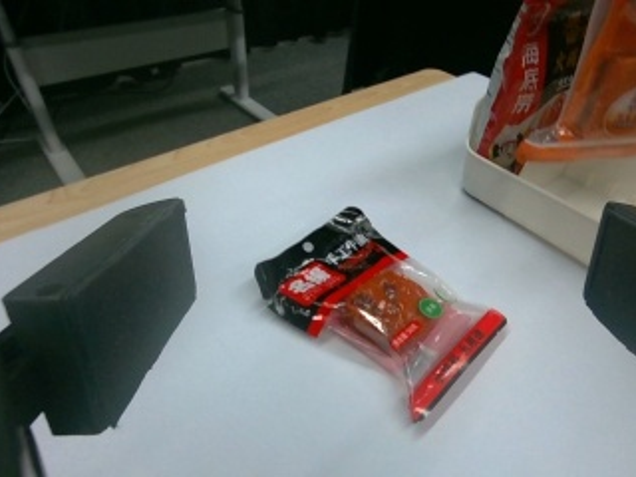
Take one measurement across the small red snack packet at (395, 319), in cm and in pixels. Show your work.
Actual size ≈ 15.2 cm
Endpoints: (296, 243), (462, 370)
Apparent size = √((462 − 296)² + (370 − 243)²) = 209 px
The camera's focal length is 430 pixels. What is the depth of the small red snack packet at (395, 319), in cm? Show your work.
Depth = focal length × actual size / apparent size = 430 × 15.2 / 209 = 31.3 cm
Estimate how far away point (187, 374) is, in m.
0.261
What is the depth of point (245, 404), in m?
0.251
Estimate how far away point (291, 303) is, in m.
0.293
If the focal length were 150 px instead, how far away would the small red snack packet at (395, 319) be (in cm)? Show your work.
Depth = focal length × actual size / apparent size = 150 × 15.2 / 209 = 10.9 cm
